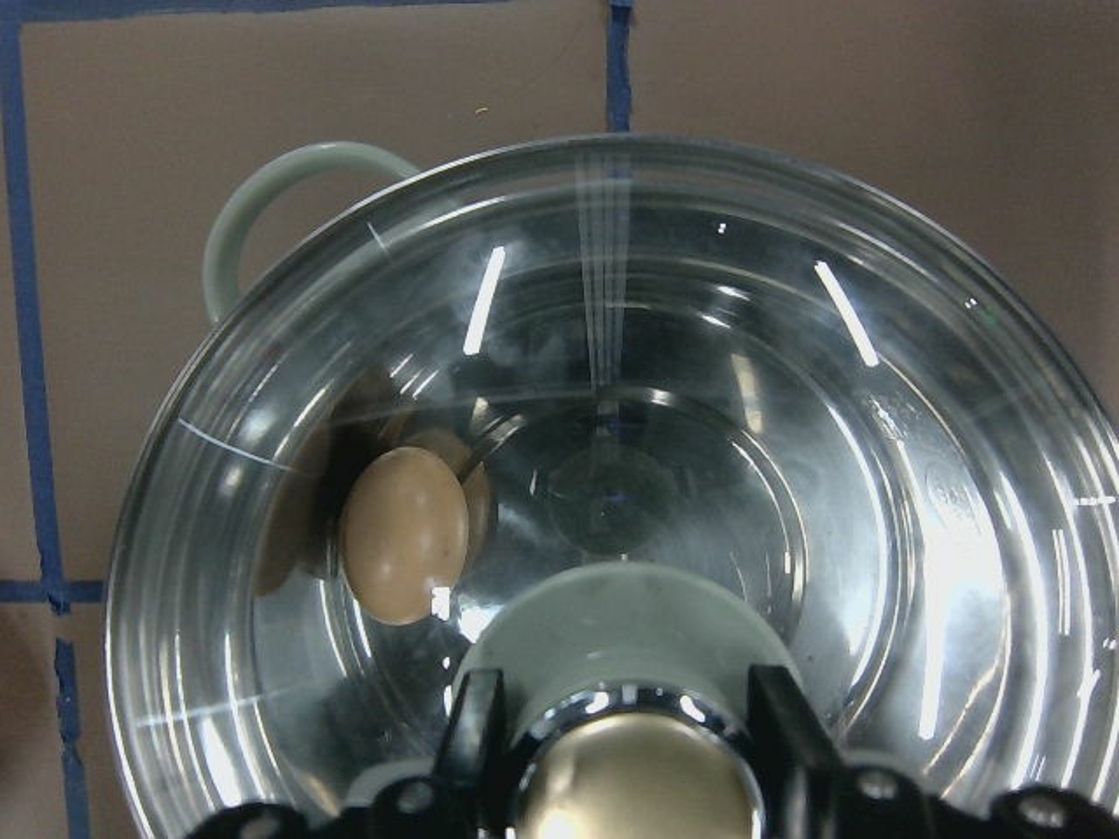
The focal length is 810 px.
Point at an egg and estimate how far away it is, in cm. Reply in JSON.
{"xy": [406, 520], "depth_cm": 25.3}
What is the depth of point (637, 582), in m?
0.16
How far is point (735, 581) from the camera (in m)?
0.30
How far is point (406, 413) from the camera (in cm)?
25.9
